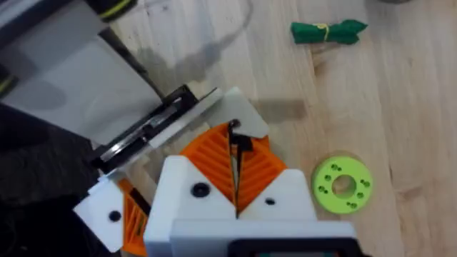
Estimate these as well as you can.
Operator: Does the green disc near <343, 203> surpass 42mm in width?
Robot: Yep
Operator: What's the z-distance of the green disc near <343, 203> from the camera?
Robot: 0.396m
